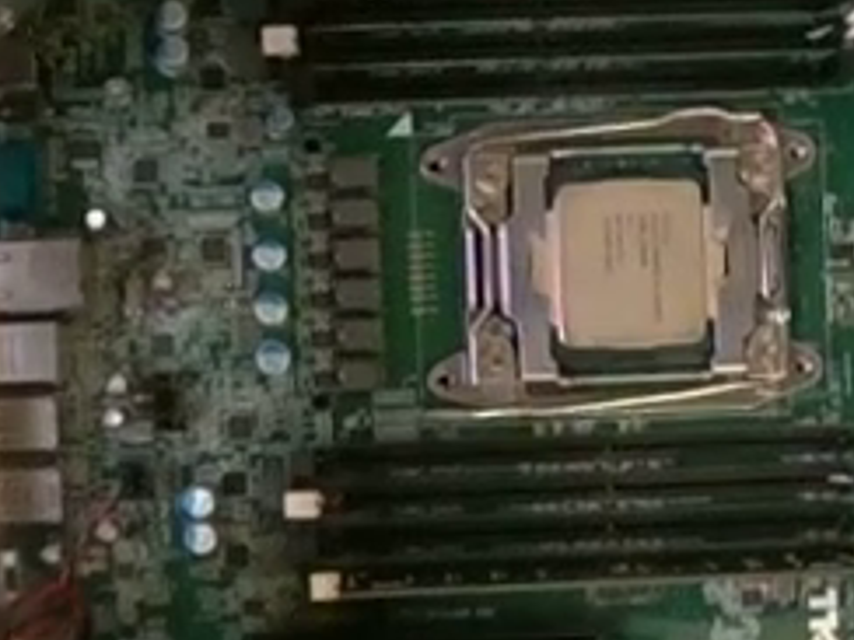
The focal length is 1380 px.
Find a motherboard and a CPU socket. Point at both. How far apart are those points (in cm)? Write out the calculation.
Motherboard: pixel (575, 361), depth: about 35.6 cm
CPU socket: pixel (628, 236), depth: about 35.0 cm
Offset in the image plane: about 3.4 cm
Depth offset = 35.6 - 35.0 = 0.6 cm
Straight-line distance = sqrt(offset in the image plane^2 + depth offset^2) = sqrt(3.4^2 + 0.6^2) = 3.5 cm
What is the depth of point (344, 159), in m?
0.353
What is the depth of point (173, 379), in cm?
35.5
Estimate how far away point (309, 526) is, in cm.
34.5
